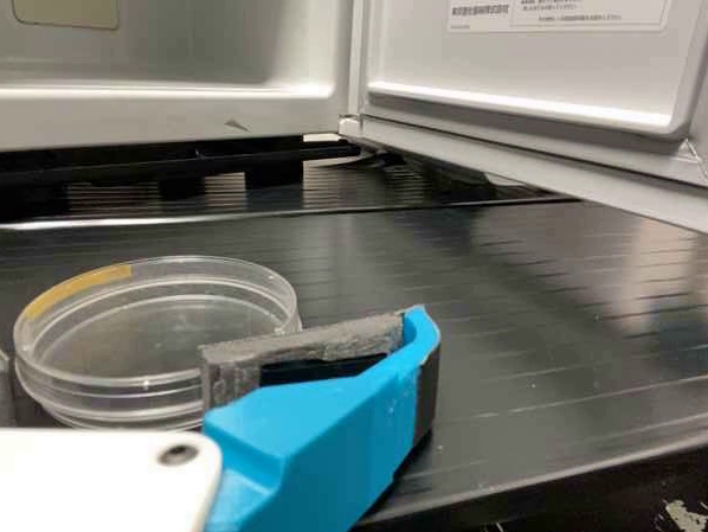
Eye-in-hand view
### More than 20 cm between the camera and pixel (362, 217)? Answer yes or no.
yes

### Could you estimate how far pixel (237, 295) is from the camera?
23.2 cm

### Give me the range from the camera to pixel (448, 479).
14.9 cm

### Okay, pixel (529, 235) versus pixel (307, 83): which one's closer to the camera?
pixel (529, 235)

### What's the z-distance of pixel (70, 399) from the camera?
14.7 cm

### I want to know how far pixel (521, 499) is from the camera.
15.0 cm

